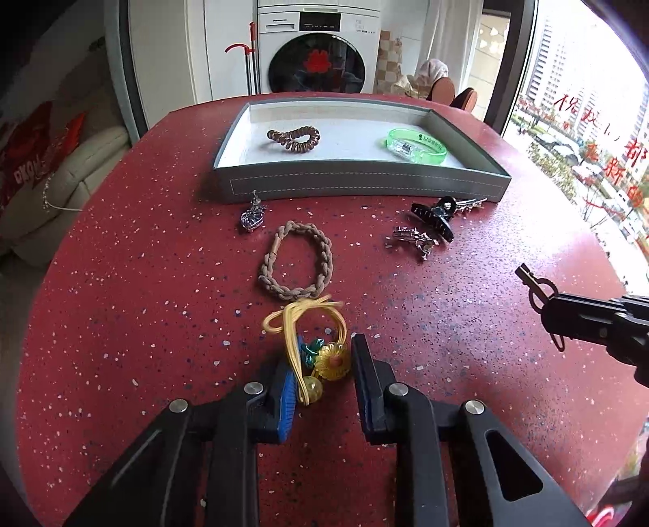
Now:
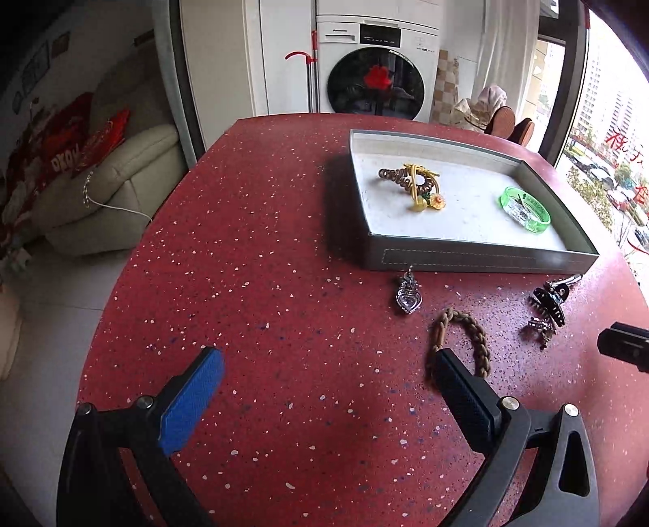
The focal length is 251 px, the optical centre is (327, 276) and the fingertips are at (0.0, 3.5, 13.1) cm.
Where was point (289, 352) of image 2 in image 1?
[151, 272]
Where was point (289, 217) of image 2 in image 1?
[179, 178]
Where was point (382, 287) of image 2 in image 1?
[235, 215]
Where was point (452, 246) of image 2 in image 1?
[301, 166]
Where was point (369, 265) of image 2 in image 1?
[225, 199]
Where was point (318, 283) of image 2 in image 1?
[185, 219]
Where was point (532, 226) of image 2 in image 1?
[422, 157]
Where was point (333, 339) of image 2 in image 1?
[184, 258]
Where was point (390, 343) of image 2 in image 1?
[229, 256]
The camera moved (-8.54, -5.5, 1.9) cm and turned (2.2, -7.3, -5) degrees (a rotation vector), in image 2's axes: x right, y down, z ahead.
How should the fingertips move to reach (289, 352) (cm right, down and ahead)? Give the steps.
In image 1: (151, 272)
Lens distortion: too large to triangulate
Depth by eye ~ 14.9 cm
Right of the camera ~ -2.4 cm
Down from the camera ~ 4.7 cm
From the fingertips = (right, down, depth) - fingertips = (-2.4, 4.7, 14.9) - (0.0, 3.5, 13.1) = (-2.4, 1.2, 1.8) cm
If I closed now, would that point be between the fingertips? maybe
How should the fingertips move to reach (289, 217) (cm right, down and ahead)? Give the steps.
In image 1: (179, 178)
Lens distortion: too large to triangulate
Depth by eye ~ 22.8 cm
Right of the camera ~ -3.6 cm
Down from the camera ~ -5.6 cm
From the fingertips = (right, down, depth) - fingertips = (-3.6, -5.6, 22.8) - (0.0, 3.5, 13.1) = (-3.6, -9.1, 9.7) cm
If I closed now, would that point be between the fingertips? no
